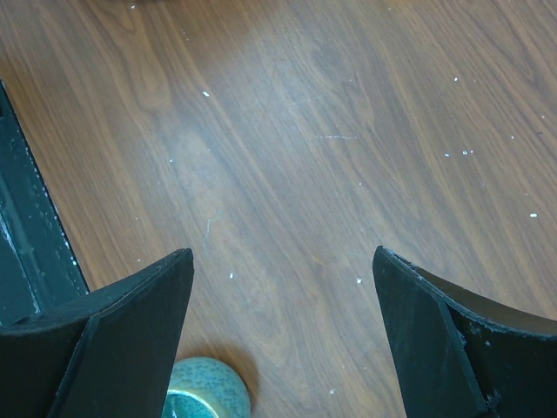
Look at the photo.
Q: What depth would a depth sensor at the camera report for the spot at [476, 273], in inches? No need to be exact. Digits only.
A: 14
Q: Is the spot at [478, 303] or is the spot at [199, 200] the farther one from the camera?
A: spot at [199, 200]
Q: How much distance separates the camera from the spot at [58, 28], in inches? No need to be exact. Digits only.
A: 17
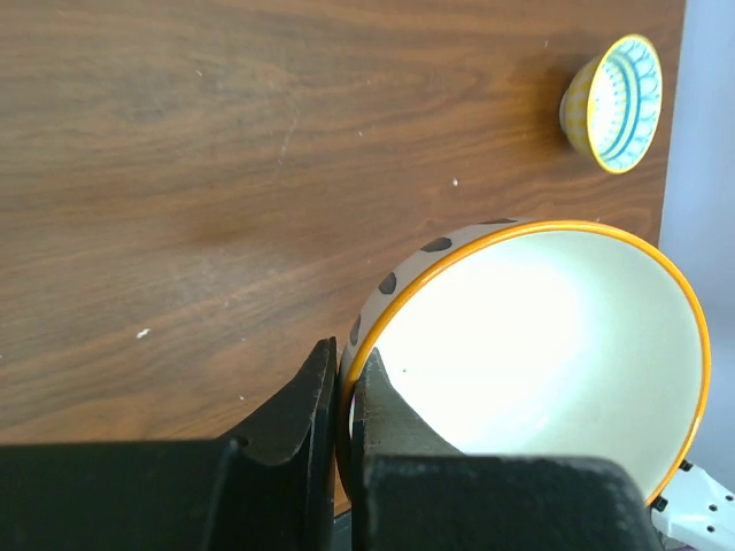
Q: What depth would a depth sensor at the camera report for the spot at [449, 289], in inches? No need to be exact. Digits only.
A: 6
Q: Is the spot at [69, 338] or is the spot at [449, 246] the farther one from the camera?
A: spot at [69, 338]
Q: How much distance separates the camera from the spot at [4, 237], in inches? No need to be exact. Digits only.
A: 9
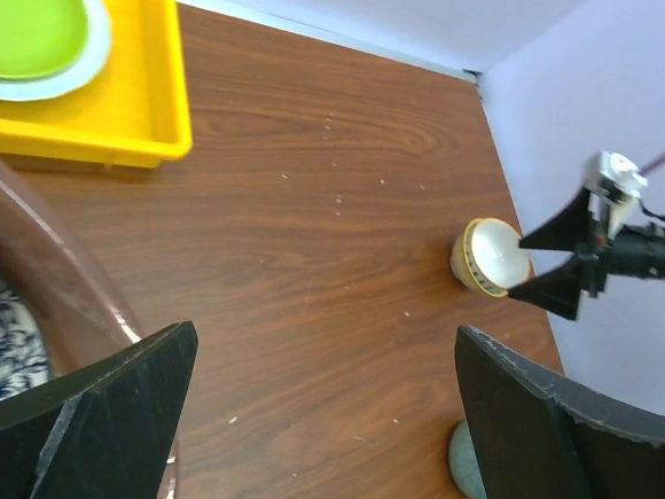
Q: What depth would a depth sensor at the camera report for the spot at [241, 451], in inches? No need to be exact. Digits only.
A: 17
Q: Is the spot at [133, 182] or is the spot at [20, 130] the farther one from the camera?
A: spot at [133, 182]
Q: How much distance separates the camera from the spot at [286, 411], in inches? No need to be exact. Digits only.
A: 18
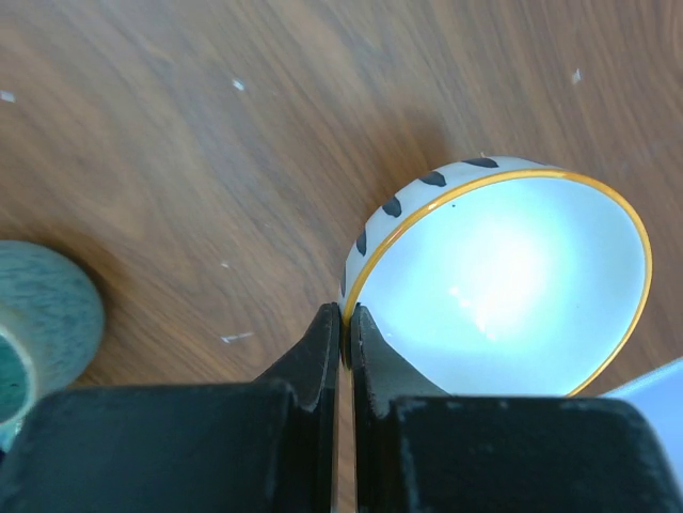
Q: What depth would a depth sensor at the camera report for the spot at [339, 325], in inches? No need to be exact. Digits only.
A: 5
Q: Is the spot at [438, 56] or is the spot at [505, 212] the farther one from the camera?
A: spot at [438, 56]
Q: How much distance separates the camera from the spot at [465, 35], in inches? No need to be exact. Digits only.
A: 10
